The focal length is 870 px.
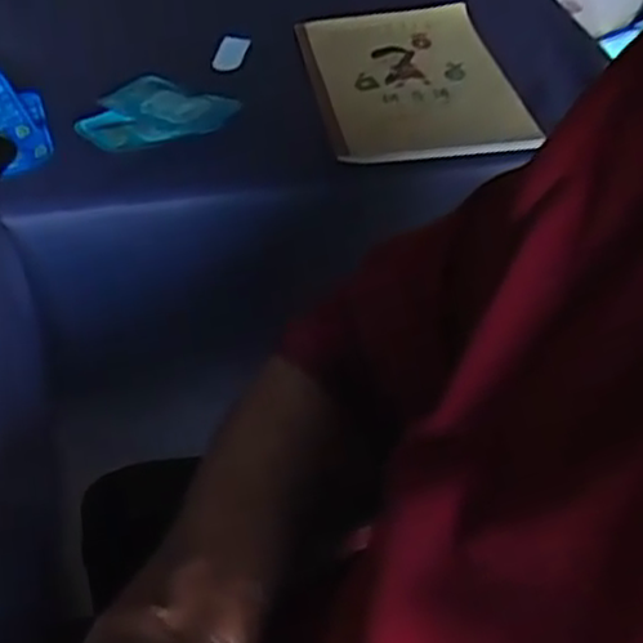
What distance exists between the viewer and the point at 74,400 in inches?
25.69

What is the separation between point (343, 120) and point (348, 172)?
59 mm

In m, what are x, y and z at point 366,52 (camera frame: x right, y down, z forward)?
(0.035, -0.215, 0.699)

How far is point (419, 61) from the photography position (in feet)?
2.281

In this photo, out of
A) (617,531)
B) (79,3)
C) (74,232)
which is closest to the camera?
(617,531)

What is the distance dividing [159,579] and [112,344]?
1.148 feet

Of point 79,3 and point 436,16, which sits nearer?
point 436,16

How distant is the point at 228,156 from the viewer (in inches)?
23.29

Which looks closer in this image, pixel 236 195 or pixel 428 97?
pixel 236 195

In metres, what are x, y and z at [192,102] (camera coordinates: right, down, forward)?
(-0.095, -0.161, 0.636)

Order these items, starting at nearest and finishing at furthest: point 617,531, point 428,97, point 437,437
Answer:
point 617,531 → point 437,437 → point 428,97

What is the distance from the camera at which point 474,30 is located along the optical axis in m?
0.718

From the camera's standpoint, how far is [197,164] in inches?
23.02

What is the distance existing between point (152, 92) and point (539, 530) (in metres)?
0.520

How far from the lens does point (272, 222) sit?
591mm

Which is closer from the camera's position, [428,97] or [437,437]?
[437,437]

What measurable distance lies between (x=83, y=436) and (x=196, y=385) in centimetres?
9.7

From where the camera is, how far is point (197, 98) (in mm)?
640

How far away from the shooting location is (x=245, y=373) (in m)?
0.684

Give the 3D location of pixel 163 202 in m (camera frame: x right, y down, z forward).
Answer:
(-0.104, -0.078, 0.566)

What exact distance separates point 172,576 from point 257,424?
0.263 feet

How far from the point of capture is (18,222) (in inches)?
21.60

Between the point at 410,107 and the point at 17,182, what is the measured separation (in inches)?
11.25
